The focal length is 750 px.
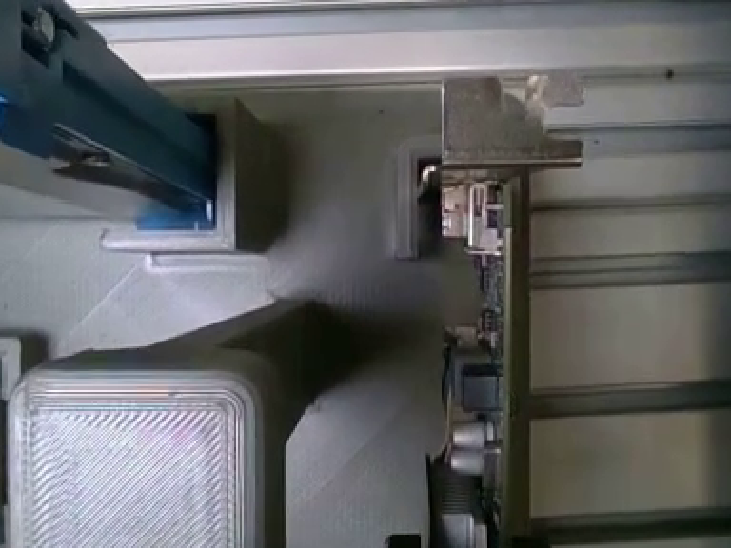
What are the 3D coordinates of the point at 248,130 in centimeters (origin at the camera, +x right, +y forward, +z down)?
(-3.0, 19.6, -3.7)

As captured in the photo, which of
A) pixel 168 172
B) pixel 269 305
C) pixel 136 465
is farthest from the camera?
pixel 269 305

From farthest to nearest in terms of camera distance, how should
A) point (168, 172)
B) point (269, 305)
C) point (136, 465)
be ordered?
point (269, 305), point (168, 172), point (136, 465)

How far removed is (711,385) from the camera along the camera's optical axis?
8.71 inches

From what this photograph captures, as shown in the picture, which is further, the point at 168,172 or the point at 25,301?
the point at 25,301

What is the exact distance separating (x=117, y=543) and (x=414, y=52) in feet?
0.575

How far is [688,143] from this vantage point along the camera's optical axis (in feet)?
0.722

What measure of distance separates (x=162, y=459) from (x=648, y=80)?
0.630 feet

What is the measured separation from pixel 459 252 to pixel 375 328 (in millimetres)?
33

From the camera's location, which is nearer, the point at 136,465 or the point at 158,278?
the point at 136,465

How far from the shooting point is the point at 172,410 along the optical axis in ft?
0.264

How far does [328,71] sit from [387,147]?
30 mm

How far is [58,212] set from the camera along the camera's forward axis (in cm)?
20.5

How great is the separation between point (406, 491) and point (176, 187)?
11.3 cm

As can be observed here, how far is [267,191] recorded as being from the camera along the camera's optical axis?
211 mm

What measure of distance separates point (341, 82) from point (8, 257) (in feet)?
0.360

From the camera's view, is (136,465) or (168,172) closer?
(136,465)

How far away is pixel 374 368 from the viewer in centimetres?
21.9

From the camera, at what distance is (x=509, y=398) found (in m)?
0.143

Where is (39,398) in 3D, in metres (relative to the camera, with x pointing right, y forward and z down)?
(-0.035, 0.081, 0.013)

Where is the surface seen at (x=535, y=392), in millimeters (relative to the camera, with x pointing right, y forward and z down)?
(52, 224, 36)

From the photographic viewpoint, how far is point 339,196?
0.719ft

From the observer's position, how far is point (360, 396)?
0.220 metres
